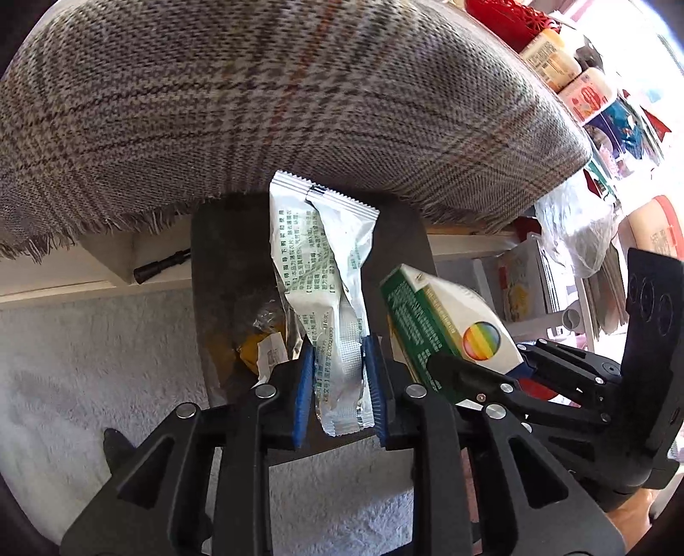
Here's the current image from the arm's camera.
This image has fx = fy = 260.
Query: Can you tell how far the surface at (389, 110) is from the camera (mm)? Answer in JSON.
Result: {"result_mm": 102}
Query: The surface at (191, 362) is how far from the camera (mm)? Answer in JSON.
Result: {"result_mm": 316}
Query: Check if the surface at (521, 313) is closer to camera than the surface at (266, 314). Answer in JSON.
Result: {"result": false}
